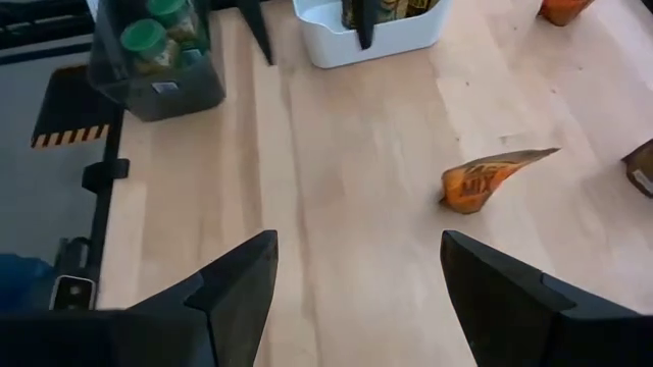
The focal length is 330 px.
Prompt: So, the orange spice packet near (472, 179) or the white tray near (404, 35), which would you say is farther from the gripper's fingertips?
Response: the white tray

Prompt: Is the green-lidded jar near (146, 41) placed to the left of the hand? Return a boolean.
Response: true

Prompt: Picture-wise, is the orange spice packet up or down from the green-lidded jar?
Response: down

